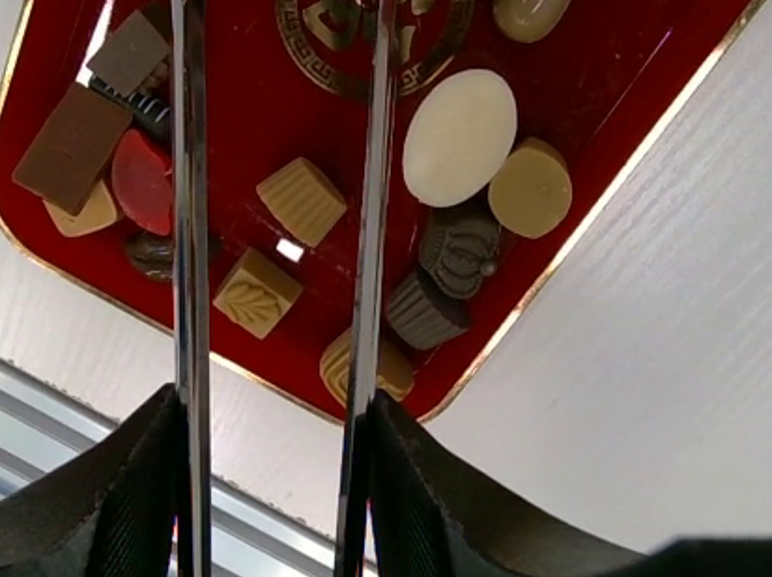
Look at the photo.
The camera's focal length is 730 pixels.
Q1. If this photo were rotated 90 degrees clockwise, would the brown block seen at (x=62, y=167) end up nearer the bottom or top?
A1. top

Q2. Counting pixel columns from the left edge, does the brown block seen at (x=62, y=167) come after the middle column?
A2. no

